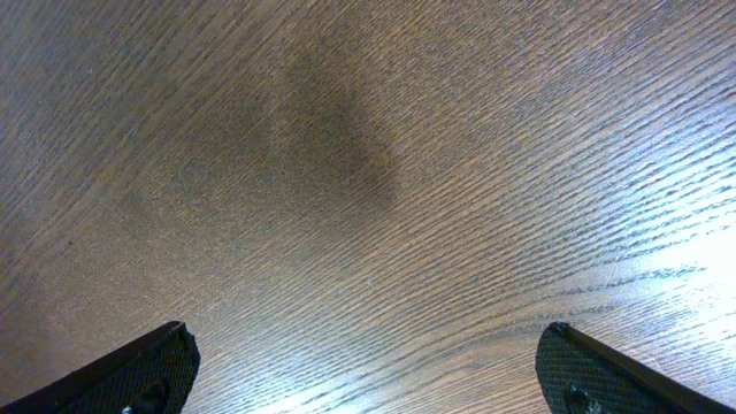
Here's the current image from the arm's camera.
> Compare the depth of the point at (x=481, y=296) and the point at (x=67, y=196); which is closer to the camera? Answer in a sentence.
The point at (x=481, y=296) is nearer the lens.
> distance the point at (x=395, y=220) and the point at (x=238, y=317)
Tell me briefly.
10.3 centimetres or so.
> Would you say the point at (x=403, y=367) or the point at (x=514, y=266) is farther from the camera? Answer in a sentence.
The point at (x=403, y=367) is more distant.
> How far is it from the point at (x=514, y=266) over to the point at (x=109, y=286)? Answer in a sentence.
That's roughly 21.9 centimetres.
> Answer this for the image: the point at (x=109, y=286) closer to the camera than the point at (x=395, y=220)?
No.
